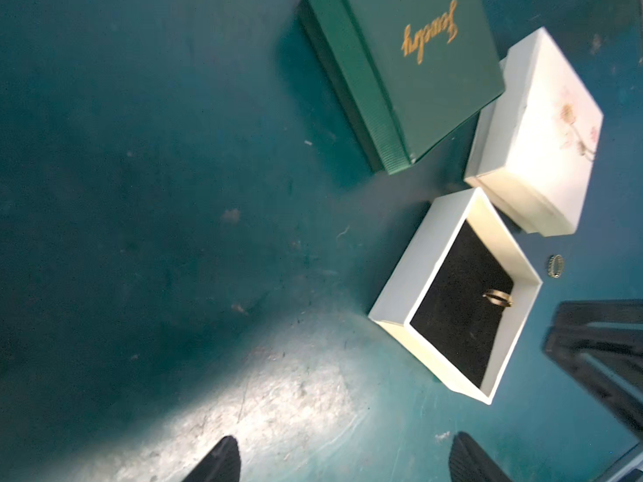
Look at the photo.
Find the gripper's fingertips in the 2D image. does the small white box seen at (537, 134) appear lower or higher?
Higher

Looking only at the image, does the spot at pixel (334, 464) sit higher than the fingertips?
No

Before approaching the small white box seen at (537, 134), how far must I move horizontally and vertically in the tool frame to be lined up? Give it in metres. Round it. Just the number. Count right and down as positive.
(+0.12, -0.08)

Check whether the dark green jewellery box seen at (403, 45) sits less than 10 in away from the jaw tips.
Yes

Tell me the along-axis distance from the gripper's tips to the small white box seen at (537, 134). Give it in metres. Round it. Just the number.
0.13

